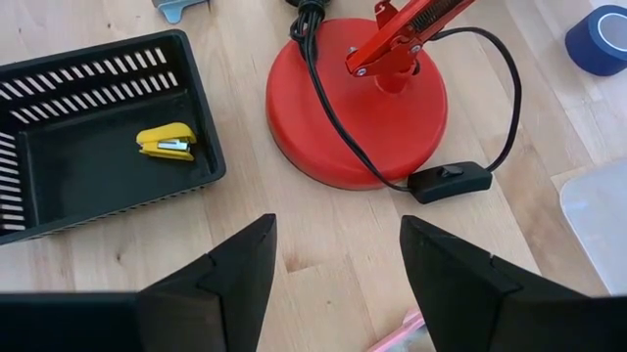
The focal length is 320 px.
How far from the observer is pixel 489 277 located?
0.064 meters

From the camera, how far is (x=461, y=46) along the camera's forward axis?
301mm

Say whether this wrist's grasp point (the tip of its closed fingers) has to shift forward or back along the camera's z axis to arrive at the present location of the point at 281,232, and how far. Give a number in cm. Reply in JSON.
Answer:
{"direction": "forward", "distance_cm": 12.8}

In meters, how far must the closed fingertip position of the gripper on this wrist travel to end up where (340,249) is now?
0.134

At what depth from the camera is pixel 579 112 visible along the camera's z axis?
0.291 m

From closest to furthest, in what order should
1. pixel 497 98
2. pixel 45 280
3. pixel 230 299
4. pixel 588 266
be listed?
1. pixel 230 299
2. pixel 45 280
3. pixel 588 266
4. pixel 497 98

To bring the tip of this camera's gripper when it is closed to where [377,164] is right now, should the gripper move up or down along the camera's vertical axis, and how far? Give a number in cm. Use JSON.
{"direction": "up", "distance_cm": 2.7}

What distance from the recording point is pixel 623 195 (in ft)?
0.890

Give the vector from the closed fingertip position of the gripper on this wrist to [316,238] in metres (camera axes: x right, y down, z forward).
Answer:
(-0.007, 0.028, 0.130)

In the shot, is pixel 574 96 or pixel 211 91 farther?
pixel 574 96

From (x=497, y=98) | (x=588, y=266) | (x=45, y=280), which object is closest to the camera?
(x=45, y=280)

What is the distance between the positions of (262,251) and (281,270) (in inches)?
6.08

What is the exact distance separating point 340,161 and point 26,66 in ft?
0.698

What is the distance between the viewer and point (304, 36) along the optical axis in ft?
0.758

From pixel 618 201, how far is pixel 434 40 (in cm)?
21.2

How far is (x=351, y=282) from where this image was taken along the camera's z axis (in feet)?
0.760

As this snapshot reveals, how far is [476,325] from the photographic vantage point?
0.066m

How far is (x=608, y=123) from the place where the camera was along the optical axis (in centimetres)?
29.0

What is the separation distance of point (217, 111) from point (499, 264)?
0.236 metres

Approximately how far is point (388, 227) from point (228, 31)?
219mm

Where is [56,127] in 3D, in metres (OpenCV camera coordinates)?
(-0.197, -0.037, 0.243)

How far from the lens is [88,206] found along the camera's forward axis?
0.229 meters

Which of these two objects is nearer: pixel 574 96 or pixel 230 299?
pixel 230 299

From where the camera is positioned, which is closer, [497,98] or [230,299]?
[230,299]

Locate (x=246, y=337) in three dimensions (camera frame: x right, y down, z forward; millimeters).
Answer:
(-15, 38, 74)

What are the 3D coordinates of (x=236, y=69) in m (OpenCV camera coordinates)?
(-0.065, -0.092, 0.273)

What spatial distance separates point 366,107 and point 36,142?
0.252 m
